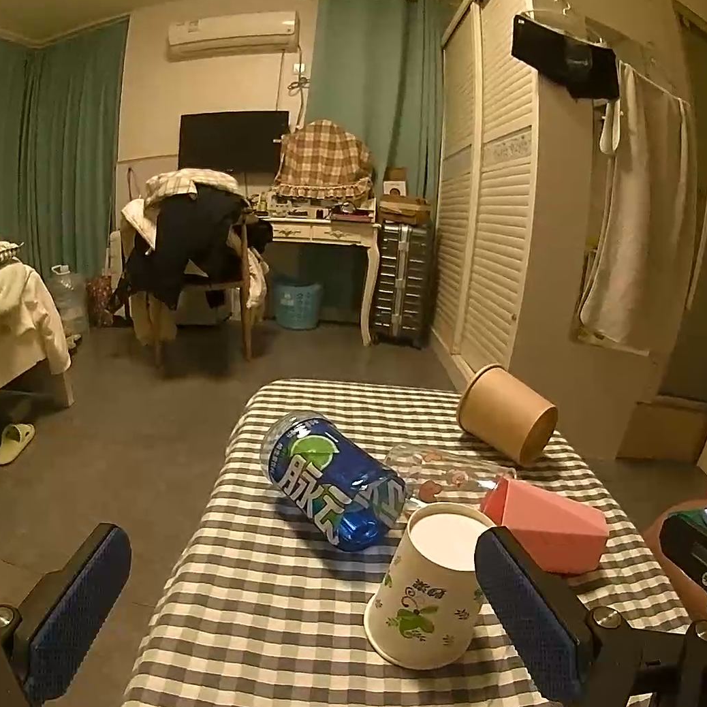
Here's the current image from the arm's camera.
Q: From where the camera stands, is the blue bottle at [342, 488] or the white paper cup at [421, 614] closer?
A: the white paper cup
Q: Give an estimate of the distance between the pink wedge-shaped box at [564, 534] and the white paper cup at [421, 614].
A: about 13.1cm
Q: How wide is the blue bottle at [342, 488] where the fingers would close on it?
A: about 6.1cm
